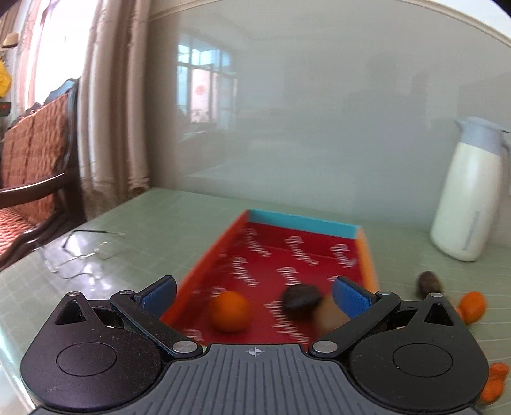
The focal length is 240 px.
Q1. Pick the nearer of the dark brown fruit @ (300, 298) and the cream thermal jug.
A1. the dark brown fruit

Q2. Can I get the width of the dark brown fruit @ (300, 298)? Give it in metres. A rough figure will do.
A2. ~0.04 m

